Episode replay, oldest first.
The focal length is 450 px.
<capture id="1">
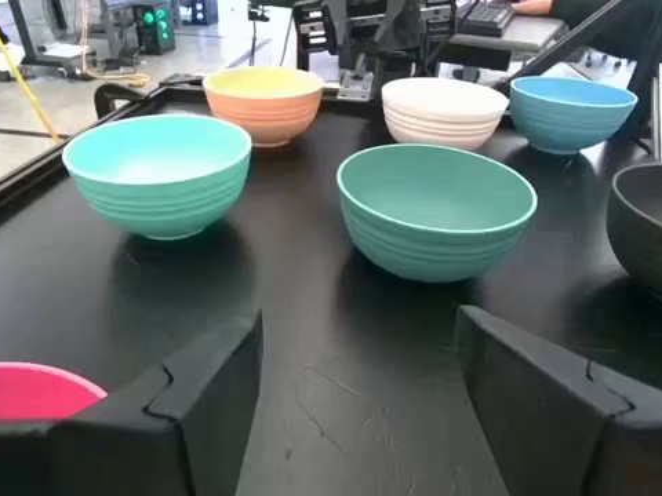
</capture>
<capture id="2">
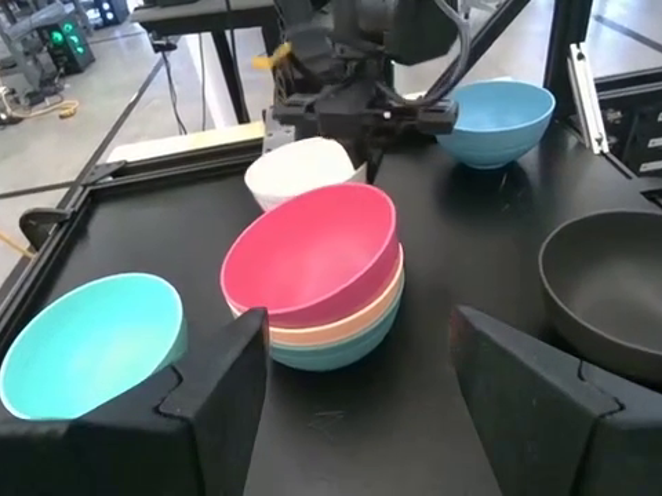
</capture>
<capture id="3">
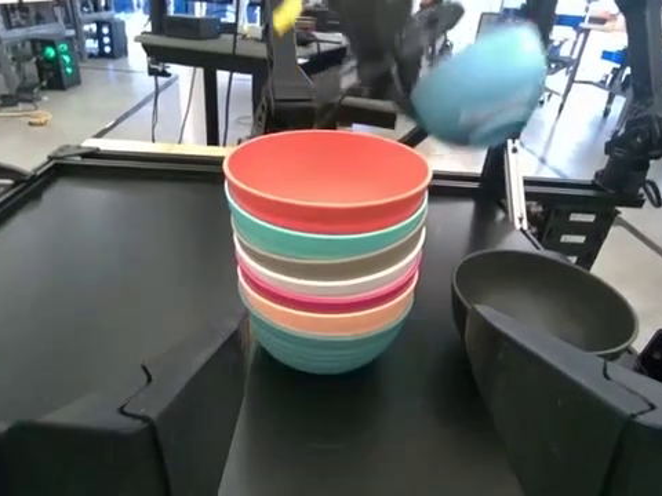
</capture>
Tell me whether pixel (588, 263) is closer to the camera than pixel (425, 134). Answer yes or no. no
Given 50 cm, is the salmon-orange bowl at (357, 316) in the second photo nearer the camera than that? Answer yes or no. yes
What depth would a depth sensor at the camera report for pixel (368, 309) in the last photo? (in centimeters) approximately 32.2 cm
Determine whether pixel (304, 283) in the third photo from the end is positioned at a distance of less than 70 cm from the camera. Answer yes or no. yes
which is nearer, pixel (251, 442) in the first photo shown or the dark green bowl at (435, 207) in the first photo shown pixel (251, 442) in the first photo shown
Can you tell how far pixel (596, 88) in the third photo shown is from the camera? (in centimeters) approximately 537.9 cm
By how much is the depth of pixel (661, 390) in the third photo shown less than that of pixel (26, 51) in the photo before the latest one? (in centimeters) 401.4 cm
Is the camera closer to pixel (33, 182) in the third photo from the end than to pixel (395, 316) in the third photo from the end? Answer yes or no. no
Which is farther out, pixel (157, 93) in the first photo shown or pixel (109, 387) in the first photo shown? pixel (157, 93) in the first photo shown
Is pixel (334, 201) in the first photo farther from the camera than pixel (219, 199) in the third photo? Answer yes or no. no
